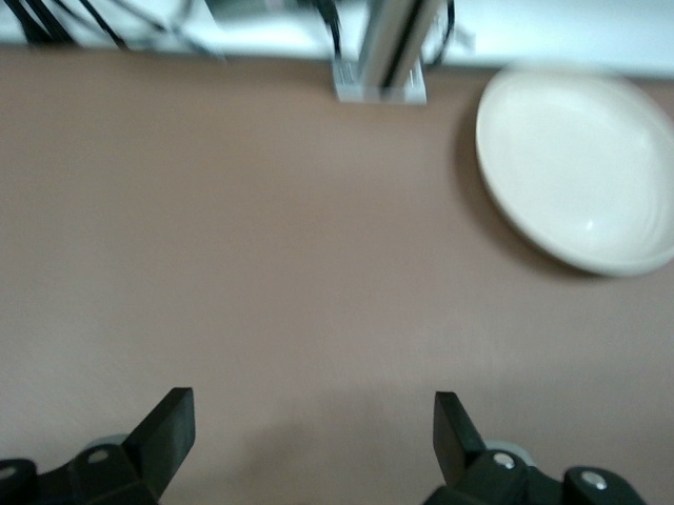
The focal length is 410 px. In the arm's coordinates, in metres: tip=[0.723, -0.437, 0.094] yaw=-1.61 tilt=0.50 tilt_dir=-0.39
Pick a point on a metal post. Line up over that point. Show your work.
Metal post: at (384, 47)
Going straight down, the gripper lands at: (297, 414)
Error right in the picture ≈ 0.057 m
Error up in the picture ≈ 0.257 m
Picture right, in the arm's axes = (cos(yaw), sin(yaw)) = (cos(-1.61), sin(-1.61)) = (-0.039, -0.999)
Picture up, in the arm's axes = (-sin(yaw), cos(yaw)) = (0.999, -0.039)
Move = error right × picture right + error up × picture up = 0.057 × (-0.039, -0.999) + 0.257 × (0.999, -0.039) = (0.255, -0.067) m
New position = tip + move = (0.723, -0.437) + (0.255, -0.067) = (0.978, -0.504) m
Distance to move = √(0.255² + (-0.067)²) = 0.264 m
Lined up to begin with (within 0.02 m)? 0.264 ≥ 0.02, so no
